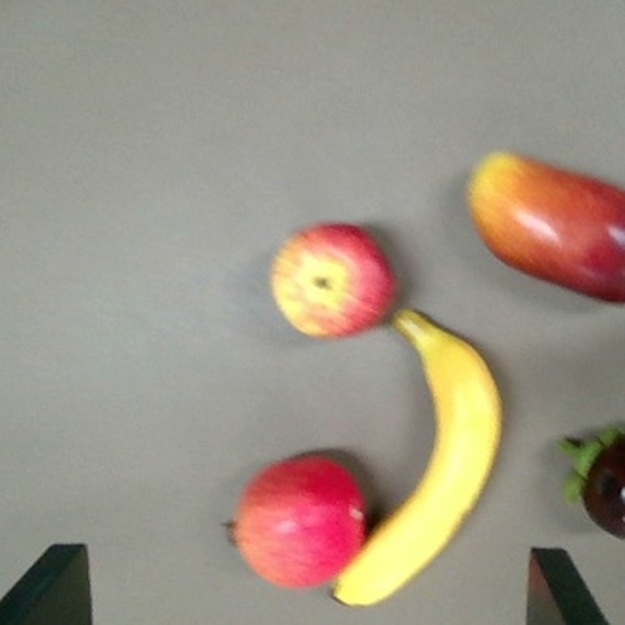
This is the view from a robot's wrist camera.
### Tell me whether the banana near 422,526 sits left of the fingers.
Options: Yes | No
No

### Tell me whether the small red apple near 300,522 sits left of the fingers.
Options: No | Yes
Yes

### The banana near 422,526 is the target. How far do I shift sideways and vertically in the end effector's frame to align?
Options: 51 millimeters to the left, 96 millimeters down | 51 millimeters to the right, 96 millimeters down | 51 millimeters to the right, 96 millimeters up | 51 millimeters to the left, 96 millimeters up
51 millimeters to the right, 96 millimeters down

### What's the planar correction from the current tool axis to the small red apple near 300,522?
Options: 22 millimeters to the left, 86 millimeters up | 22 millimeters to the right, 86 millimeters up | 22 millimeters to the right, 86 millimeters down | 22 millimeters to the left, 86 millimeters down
22 millimeters to the left, 86 millimeters down

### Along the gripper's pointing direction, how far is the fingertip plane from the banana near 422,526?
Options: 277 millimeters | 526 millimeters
277 millimeters

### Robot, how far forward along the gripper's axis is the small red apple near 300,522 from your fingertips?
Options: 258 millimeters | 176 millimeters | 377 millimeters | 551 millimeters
258 millimeters

